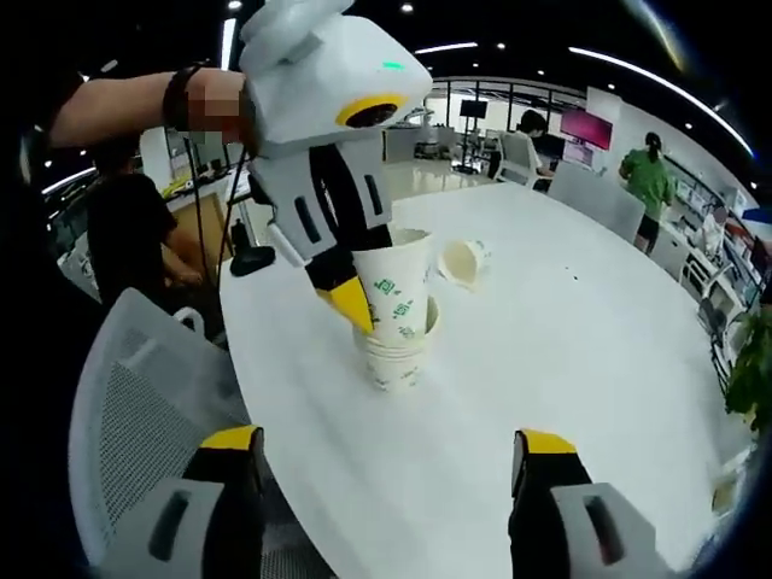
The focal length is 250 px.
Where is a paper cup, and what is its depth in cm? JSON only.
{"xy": [392, 272], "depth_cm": 16.2}
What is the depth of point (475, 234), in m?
0.54
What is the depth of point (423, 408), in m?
0.25
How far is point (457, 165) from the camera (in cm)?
382.3
